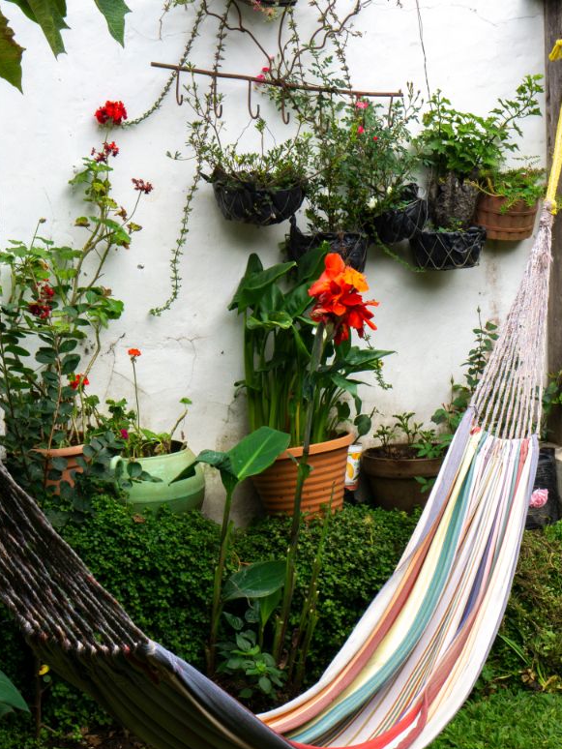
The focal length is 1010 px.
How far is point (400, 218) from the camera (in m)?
3.215
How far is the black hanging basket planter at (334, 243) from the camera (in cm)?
310.5
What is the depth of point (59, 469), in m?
2.457
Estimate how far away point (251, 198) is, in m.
2.979
